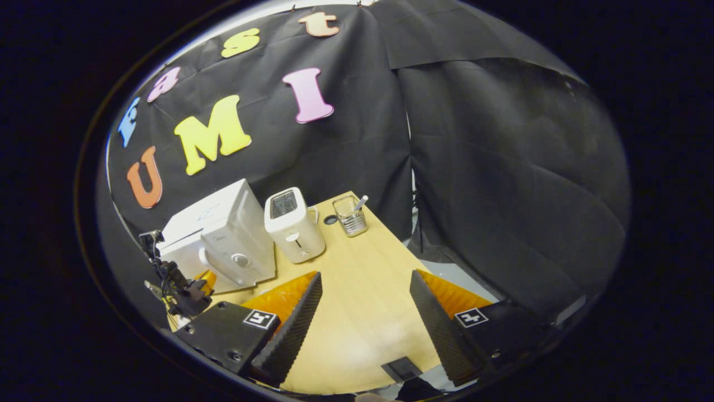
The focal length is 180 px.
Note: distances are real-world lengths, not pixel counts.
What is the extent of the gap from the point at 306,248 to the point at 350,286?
0.545 feet

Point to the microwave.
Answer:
(223, 239)

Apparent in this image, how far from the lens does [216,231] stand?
0.966ft

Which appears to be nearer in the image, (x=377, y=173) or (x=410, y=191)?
(x=377, y=173)

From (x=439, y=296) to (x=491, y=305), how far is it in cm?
3.7

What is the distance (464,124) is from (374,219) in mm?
524

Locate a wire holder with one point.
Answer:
(350, 217)

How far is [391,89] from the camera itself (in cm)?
69.0

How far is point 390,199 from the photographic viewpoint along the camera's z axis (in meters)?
1.03

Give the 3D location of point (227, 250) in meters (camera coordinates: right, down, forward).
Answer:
(-0.313, 0.119, 0.326)

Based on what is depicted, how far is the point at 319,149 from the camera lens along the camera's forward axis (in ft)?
2.45

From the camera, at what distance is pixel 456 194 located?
0.75m

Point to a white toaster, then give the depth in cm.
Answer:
(293, 223), 41.2 cm

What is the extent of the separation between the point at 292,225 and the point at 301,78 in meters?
0.70

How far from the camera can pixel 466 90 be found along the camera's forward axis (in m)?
0.40

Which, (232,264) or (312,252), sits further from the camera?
(312,252)

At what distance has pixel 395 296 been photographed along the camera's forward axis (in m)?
0.34

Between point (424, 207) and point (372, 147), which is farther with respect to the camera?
point (424, 207)

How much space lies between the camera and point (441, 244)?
3.628 feet

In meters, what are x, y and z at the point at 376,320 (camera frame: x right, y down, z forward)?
(0.036, 0.270, 0.300)
